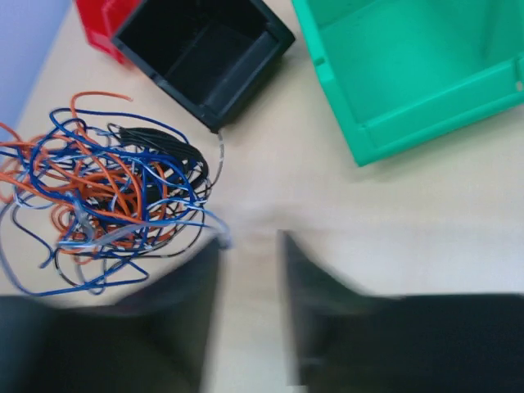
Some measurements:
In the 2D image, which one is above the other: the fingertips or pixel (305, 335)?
The fingertips

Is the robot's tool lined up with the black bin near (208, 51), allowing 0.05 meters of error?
Nope

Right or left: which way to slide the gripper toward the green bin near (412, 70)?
Right

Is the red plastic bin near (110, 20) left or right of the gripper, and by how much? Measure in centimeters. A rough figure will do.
Left by 19 centimeters

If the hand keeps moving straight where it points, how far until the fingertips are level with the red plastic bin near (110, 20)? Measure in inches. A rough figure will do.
About 14 inches

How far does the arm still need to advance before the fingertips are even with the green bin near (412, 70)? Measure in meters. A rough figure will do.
About 0.17 meters

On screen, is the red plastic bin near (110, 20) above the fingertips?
Yep

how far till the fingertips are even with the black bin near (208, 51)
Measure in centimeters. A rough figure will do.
About 31 centimeters

